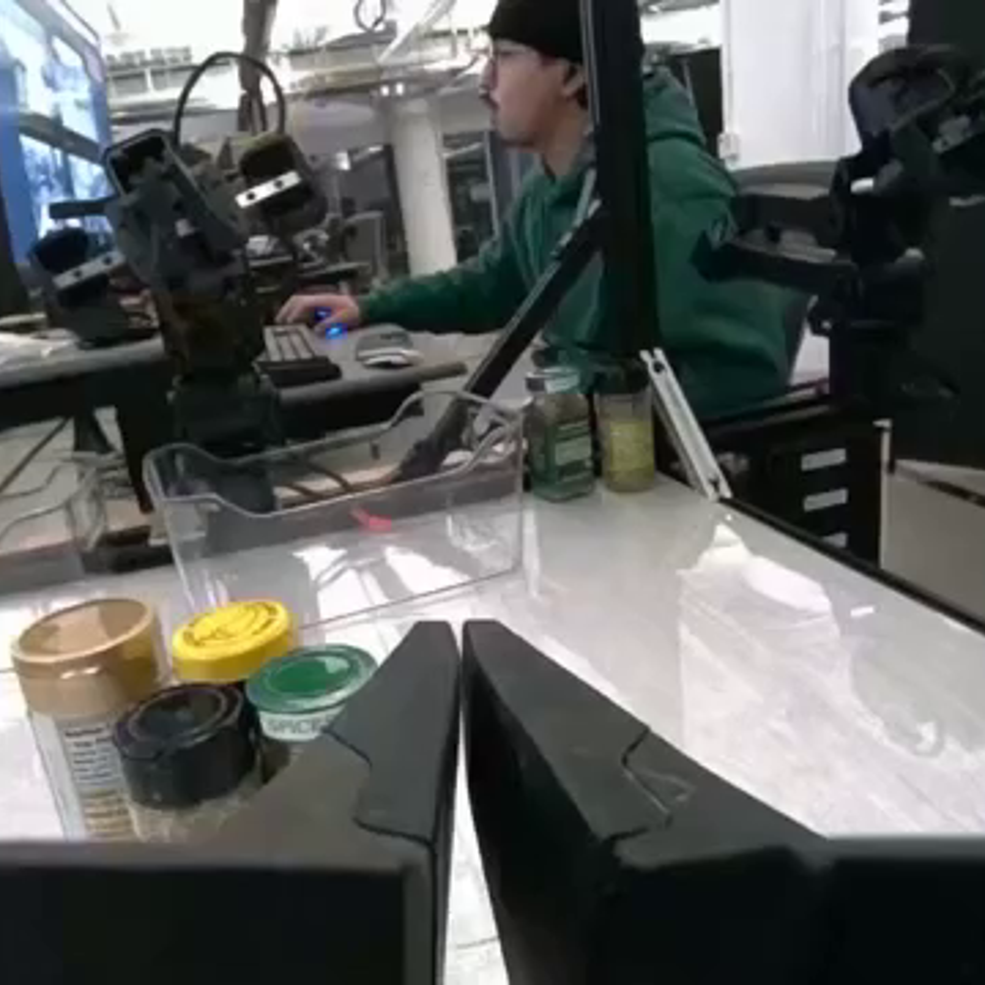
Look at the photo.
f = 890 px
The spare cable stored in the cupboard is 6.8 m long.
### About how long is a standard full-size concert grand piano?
About 2.7 metres

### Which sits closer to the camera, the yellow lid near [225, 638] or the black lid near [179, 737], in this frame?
The black lid is nearer the lens.

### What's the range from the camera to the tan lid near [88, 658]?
Close to 33.4 centimetres.

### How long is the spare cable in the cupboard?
6.8 m

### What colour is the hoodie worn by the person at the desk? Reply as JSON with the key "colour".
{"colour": "green"}

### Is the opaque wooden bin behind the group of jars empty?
The bin is clear plastic, not opaque wood.

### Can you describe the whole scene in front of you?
My dark gripper fingers are over a shiny white tabletop, with a group of capped jars to the left and a clear plastic bin behind them. Two more jars stand at the back of the table near a black post. Beyond that, a person sits at a desk using a mouse, with robot arms on either side in a workshop-like office.

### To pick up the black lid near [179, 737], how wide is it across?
Approximately 4.2 centimetres.

